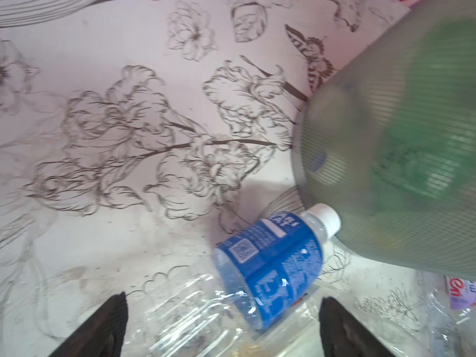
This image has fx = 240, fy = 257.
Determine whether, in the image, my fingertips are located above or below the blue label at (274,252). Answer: The fingertips appear below the blue label at (274,252) in the image.
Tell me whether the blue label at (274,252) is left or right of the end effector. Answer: The blue label at (274,252)? right.
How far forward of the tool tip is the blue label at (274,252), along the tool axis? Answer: 7.0cm ahead.
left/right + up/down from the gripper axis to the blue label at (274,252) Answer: It's 3.7cm right and 3.8cm down.
